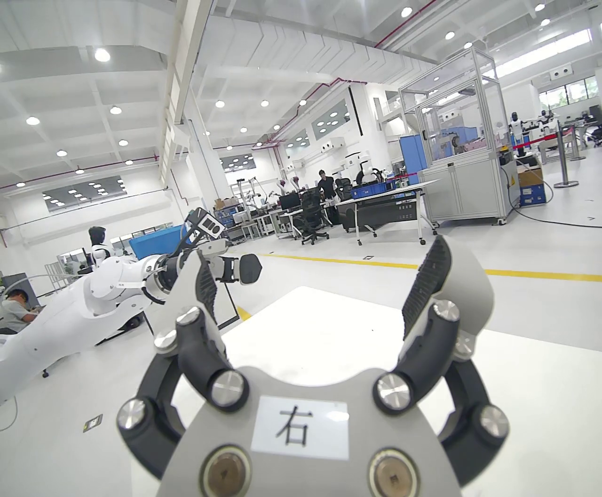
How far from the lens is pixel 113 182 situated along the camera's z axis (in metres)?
5.99

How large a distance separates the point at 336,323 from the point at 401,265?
2.20 metres

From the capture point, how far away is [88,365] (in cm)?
248.1

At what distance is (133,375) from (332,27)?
18.717ft

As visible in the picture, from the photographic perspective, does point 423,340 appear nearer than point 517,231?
Yes

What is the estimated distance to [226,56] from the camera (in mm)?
3406

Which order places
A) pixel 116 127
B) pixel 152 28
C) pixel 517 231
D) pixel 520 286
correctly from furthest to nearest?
pixel 116 127, pixel 152 28, pixel 517 231, pixel 520 286

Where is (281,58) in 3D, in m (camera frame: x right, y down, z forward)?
(-0.368, -3.053, 3.824)

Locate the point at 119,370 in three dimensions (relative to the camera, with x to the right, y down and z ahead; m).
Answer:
(-1.894, 1.405, 2.164)

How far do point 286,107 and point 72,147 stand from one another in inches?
203.53

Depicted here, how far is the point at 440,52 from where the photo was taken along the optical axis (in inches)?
197.98

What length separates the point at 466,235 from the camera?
2715mm

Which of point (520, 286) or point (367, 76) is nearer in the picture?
point (520, 286)

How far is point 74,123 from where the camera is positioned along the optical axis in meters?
3.94

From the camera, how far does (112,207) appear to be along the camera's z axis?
5.77m

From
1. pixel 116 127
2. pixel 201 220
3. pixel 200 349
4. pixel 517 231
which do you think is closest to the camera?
pixel 200 349

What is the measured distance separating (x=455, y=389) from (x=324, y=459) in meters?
0.05

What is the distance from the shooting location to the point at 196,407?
0.45 meters

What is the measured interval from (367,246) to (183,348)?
3645 millimetres

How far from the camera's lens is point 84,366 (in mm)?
2476

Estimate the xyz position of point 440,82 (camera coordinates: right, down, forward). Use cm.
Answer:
(197.8, -217.7, 312.6)

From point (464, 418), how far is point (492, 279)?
220.3 centimetres
